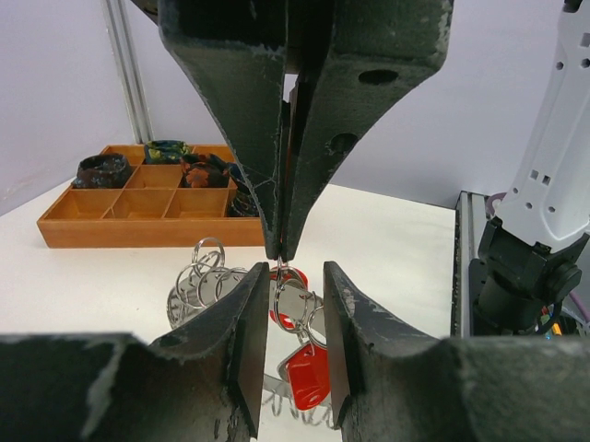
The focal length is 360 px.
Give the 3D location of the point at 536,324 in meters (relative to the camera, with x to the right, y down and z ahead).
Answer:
(0.268, 0.119, 0.405)

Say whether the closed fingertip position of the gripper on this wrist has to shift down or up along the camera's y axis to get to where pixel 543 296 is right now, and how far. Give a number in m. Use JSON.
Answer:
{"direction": "down", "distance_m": 0.055}

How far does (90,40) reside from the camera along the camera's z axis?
0.693m

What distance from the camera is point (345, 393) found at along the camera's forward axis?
77 millimetres

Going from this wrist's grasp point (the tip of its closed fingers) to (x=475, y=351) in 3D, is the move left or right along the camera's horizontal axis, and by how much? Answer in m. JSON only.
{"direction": "right", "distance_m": 0.018}

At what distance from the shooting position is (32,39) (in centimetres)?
59.4

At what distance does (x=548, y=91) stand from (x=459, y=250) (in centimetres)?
31.8

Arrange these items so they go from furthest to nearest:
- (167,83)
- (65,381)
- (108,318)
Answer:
(167,83) → (108,318) → (65,381)

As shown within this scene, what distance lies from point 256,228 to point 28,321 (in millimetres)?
295

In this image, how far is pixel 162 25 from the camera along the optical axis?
0.058 m

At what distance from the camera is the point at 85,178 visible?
0.568 m

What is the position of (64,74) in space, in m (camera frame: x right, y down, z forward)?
(-0.437, -0.271, 0.657)

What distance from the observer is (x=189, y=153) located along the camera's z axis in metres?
0.619

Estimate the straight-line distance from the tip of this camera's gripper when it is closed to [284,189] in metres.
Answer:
0.040

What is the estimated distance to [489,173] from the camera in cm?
65.5

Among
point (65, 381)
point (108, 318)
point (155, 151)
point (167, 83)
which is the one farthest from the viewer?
point (167, 83)

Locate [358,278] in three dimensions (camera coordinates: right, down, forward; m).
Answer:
(0.078, 0.079, 0.492)

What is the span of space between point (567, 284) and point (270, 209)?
340mm

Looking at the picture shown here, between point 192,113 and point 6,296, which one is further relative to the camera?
point 192,113

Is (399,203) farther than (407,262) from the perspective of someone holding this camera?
Yes

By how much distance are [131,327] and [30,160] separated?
428mm

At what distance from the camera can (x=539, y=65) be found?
1.789 feet

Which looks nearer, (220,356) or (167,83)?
(220,356)

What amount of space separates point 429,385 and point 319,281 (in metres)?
0.450

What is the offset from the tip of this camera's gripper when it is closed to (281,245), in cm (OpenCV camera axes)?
(-0.6, -0.9, 0.2)

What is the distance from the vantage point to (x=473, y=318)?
0.428 m

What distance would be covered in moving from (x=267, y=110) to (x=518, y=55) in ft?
2.031
